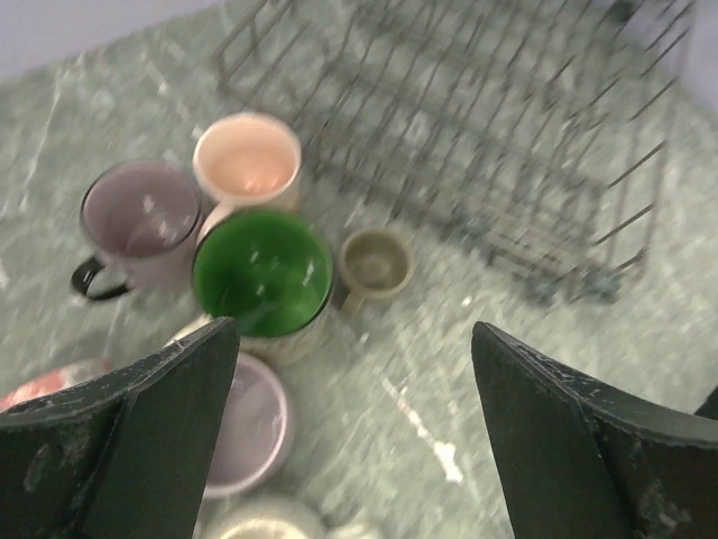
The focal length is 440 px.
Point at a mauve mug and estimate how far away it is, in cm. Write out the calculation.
Location: (140, 212)
Endpoints: (131, 288), (148, 161)
Span in the image = √((148 − 131)² + (288 − 161)²) = 128 px
Real span ≈ 11.0 cm
Distance from the camera = focal length × real span / span in the image = 440 × 11.0 / 128 = 37.8 cm
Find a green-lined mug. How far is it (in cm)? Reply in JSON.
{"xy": [263, 270], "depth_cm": 39.1}
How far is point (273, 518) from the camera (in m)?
0.28
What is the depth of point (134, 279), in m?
0.36
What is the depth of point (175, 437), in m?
0.10
